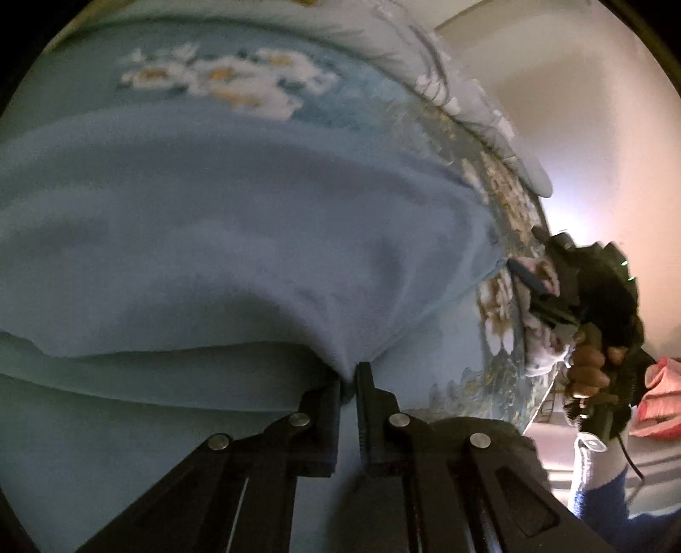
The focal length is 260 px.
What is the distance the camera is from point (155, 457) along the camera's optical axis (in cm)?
8.6

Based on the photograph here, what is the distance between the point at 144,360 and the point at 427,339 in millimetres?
200

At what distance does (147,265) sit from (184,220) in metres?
0.033

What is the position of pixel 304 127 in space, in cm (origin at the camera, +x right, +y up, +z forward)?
(-3.2, 13.6, 17.3)

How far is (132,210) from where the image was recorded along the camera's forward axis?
97mm

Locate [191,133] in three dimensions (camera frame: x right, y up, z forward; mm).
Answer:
(-97, 105, 120)

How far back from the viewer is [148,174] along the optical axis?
103 millimetres

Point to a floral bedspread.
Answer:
(221, 81)

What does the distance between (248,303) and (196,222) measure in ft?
0.179

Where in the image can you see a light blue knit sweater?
(238, 238)

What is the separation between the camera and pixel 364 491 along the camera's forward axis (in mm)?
148

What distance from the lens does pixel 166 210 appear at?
0.363ft

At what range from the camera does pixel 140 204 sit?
10.0cm

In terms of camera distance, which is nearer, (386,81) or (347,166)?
(347,166)

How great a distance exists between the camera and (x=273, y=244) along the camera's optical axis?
0.144 m

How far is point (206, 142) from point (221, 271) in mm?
88

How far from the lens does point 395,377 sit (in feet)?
0.592

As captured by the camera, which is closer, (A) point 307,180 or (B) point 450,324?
(A) point 307,180

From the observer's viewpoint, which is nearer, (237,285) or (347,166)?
(237,285)
